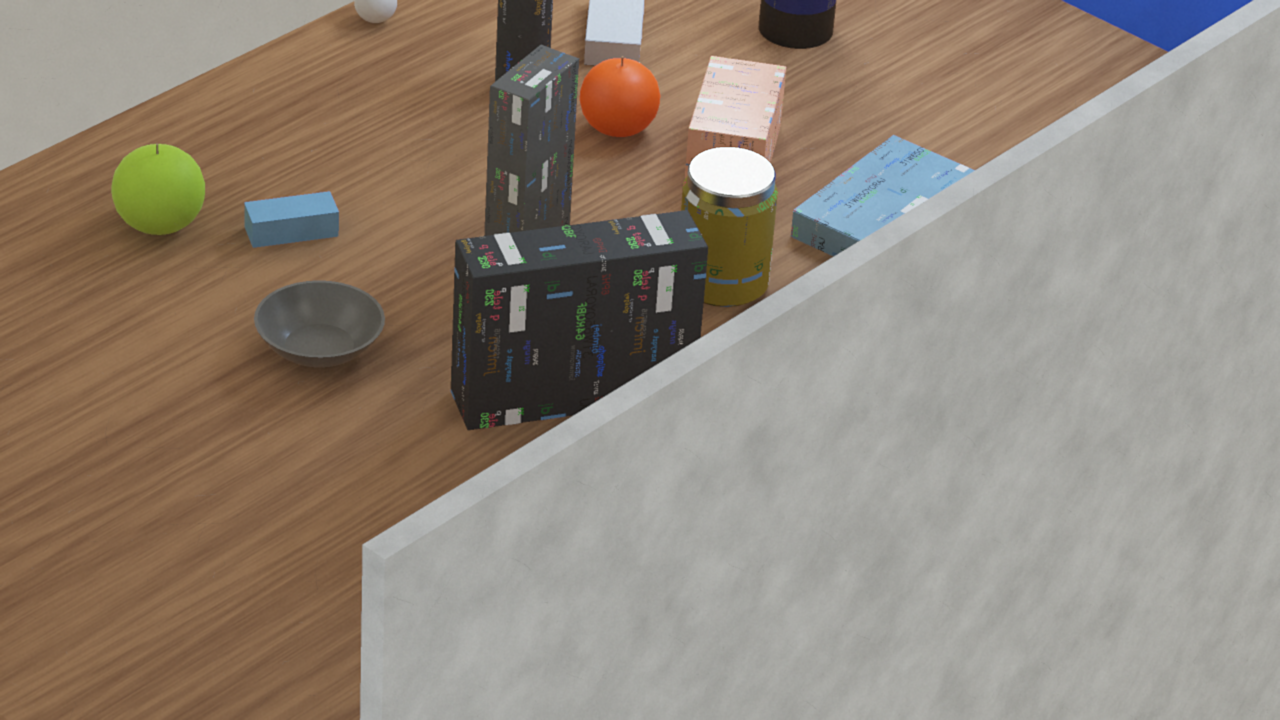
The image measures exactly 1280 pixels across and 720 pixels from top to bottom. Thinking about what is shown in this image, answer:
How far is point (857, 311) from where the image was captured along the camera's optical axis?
2533 mm

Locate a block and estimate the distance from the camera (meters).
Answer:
(291, 219), 3.199 meters

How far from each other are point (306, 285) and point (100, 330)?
0.603ft

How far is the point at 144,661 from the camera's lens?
9.022ft

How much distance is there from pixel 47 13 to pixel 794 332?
2921 millimetres

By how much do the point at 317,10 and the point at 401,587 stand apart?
308.0 cm

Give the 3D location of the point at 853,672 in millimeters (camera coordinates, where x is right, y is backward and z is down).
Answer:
(168, -2789, 247)

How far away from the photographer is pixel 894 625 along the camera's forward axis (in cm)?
280.7

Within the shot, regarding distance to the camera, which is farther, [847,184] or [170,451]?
[847,184]

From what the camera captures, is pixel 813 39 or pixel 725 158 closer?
pixel 725 158

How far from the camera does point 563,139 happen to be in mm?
3168

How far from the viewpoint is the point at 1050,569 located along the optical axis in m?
2.984

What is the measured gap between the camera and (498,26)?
11.159 feet

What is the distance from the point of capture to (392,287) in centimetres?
316.8

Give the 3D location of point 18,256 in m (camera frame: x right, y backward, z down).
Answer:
(-0.558, -3.173, -0.093)

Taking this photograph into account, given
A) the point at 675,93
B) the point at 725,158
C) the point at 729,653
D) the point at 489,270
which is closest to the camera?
the point at 729,653

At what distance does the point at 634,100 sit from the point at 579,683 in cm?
99.1

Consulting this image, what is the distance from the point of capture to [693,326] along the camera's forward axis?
301.3 cm
